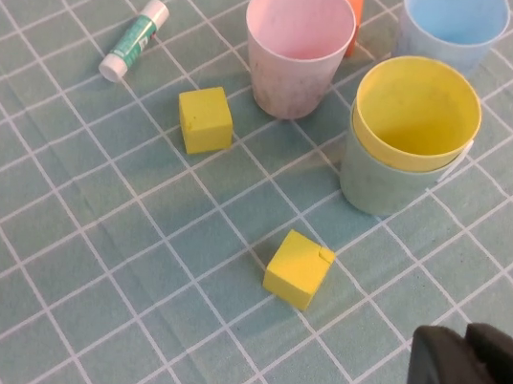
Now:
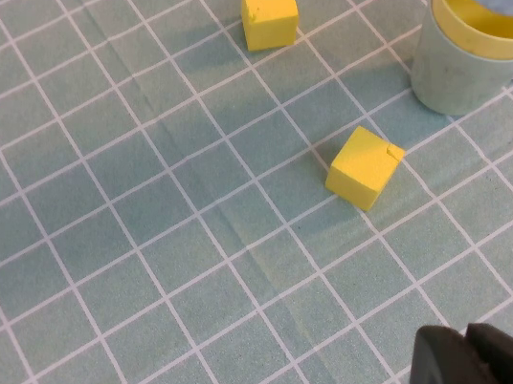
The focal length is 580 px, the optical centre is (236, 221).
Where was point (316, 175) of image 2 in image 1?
[254, 275]
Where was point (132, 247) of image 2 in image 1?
[70, 355]
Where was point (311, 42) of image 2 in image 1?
[246, 146]
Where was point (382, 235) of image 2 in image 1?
[318, 334]
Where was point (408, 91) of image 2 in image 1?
[338, 192]
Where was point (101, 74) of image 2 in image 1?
[42, 177]
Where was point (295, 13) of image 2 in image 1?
[229, 122]
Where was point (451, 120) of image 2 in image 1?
[379, 220]
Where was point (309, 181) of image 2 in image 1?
[247, 281]
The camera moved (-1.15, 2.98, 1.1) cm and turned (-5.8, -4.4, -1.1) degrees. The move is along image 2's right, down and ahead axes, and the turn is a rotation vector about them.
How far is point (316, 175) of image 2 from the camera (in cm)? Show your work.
Match in image 1: (254, 275)
Lens distortion: small
Without the rotation = (254, 275) rotated by (5.8, 4.4, 1.1) degrees = (298, 217)
Shift in y = 217 - 175 = 42 px
Pixels from centre = 217 - 221 = -4 px
Depth = (focal length * move down - pixels from centre * move ahead) / shift = (580 * 2.98 - (-4) * 1.1) / 42 = (1728.4 - (-4.4)) / 42 = 1732.8 / 42 = 41.3 cm
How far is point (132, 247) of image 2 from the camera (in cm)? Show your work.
Match in image 1: (70, 355)
Lens distortion: small
Without the rotation = (70, 355) rotated by (5.8, 4.4, 1.1) degrees = (118, 290)
Shift in y = 290 - 247 = 43 px
Pixels from centre = 290 - 221 = 69 px
Depth = (focal length * move down - pixels from centre * move ahead) / shift = (580 * 2.98 - 69 * 1.1) / 43 = (1728.4 - 75.9) / 43 = 1652.5 / 43 = 38.4 cm
